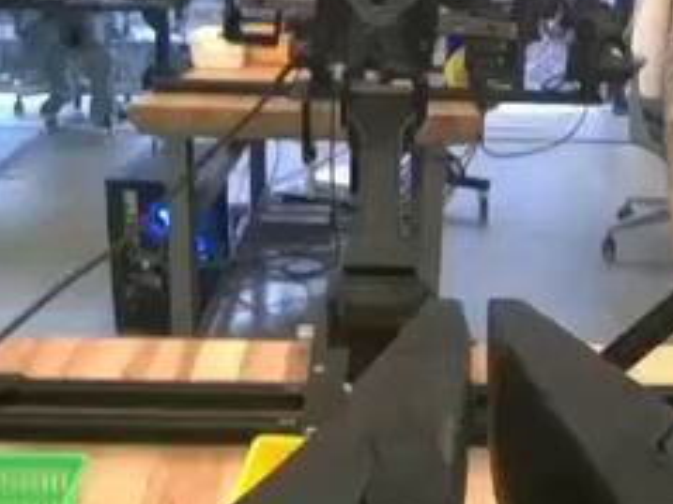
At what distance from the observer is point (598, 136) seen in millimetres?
4898

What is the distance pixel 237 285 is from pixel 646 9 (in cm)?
209.0

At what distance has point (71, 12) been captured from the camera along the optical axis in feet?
13.087

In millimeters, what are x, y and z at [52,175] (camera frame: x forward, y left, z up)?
(4141, 1257, 346)

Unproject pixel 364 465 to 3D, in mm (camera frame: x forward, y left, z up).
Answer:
(66, -2, -15)

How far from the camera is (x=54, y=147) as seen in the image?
4.556 m

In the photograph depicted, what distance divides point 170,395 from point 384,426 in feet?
2.614

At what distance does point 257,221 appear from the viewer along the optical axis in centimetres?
324.6

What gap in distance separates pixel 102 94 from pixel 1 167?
0.566 m

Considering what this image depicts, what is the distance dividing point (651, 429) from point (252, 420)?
75.2cm

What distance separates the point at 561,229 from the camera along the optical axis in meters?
3.615

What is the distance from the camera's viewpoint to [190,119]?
2001 mm

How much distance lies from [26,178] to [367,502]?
14.021ft

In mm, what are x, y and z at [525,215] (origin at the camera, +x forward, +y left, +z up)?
(3759, -790, 155)

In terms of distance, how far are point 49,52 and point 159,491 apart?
4.109 metres

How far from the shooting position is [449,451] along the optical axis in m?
0.069

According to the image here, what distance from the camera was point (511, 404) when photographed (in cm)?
8.9

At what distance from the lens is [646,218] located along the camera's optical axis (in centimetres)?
362.4
